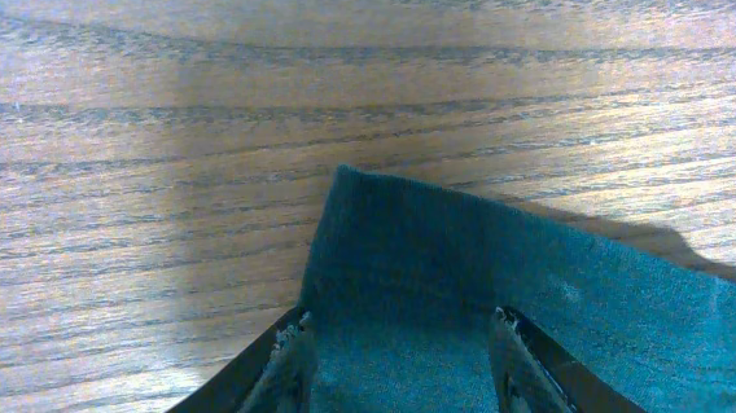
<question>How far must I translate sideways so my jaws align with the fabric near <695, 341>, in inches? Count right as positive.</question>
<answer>+2.9</answer>
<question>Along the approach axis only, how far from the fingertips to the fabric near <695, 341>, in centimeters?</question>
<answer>0.6</answer>
